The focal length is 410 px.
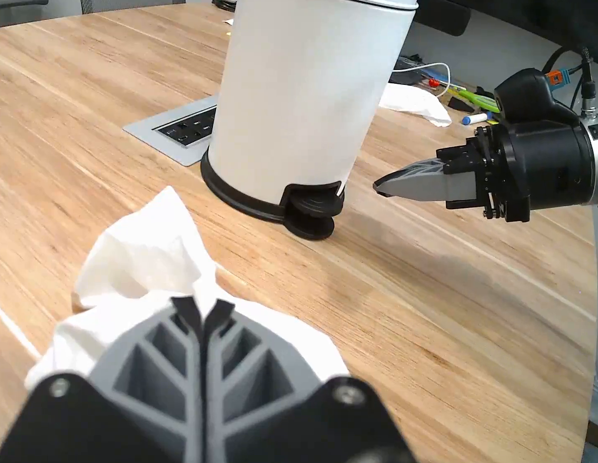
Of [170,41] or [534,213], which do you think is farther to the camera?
[170,41]

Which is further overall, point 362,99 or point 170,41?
point 170,41

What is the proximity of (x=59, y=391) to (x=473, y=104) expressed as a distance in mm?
1053

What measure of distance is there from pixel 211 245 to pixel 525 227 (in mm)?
462

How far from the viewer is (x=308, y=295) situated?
383mm

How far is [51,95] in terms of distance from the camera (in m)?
0.520

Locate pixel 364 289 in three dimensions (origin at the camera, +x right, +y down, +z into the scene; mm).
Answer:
(65, 57, 413)

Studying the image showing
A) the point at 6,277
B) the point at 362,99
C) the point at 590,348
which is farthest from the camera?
the point at 590,348

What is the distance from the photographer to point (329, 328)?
1.187 ft

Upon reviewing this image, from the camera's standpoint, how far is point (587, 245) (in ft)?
2.075

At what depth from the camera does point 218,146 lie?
0.441 metres

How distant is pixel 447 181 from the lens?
1.155 feet

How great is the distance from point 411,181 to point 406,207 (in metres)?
0.198

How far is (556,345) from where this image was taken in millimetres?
436

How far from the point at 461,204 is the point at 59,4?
7.590 feet

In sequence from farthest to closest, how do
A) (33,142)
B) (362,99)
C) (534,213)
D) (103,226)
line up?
(534,213)
(33,142)
(362,99)
(103,226)

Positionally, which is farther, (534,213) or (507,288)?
(534,213)

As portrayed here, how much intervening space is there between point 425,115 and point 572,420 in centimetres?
63.1

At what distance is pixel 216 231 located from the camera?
409 mm

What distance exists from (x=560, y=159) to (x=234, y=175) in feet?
0.960

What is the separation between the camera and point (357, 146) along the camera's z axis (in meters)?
0.440

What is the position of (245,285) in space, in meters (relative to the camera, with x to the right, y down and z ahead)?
(-0.045, 0.049, 0.367)

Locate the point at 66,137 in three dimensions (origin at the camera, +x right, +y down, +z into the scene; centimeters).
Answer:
(-28.5, -11.7, 45.1)
